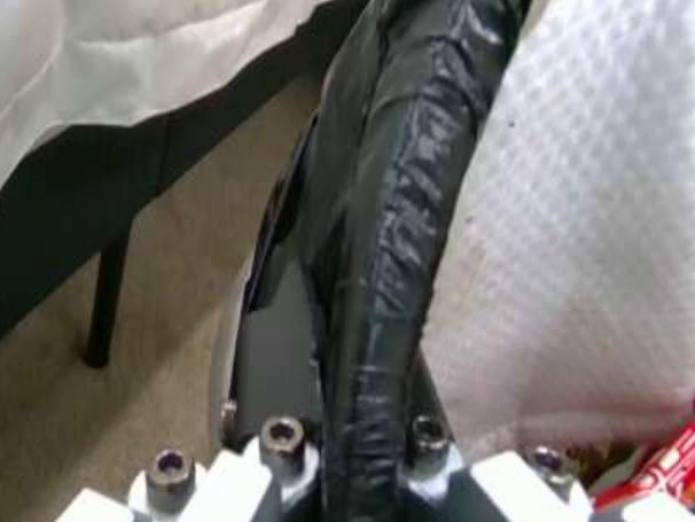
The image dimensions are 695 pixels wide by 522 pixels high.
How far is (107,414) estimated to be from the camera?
0.553 meters

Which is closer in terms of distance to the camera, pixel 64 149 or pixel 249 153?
pixel 64 149

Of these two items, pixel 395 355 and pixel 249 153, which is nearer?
pixel 395 355

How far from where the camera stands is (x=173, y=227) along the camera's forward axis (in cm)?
75.2

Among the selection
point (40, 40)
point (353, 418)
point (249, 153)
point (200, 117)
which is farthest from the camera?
point (249, 153)

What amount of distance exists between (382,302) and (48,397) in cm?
54.5

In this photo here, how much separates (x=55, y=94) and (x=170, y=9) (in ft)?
0.198

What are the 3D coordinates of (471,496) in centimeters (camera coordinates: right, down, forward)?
(1.8, 2.7, 8.6)

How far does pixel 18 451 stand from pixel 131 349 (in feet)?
0.501

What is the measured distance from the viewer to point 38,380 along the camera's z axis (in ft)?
1.756

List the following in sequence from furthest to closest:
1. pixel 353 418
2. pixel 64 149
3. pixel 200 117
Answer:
pixel 200 117 → pixel 64 149 → pixel 353 418

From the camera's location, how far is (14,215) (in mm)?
292

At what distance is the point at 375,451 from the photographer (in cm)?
9.2

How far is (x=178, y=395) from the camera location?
1.996 ft

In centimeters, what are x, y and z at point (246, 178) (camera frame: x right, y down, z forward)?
(-16.5, -9.9, 89.0)

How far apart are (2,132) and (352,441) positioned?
0.163 m

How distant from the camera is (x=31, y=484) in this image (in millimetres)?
476

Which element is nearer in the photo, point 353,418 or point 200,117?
point 353,418

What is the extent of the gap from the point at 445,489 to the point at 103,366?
1.864 ft

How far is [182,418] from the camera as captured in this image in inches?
23.39

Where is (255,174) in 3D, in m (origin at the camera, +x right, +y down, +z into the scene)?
(-0.153, -0.105, 0.906)

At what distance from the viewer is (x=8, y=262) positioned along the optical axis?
309 mm
